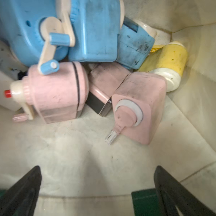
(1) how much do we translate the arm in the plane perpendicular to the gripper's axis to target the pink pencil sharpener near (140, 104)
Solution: Right: 5.0 cm, up: 2.6 cm
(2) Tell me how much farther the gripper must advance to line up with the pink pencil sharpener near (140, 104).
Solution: 6.3 cm
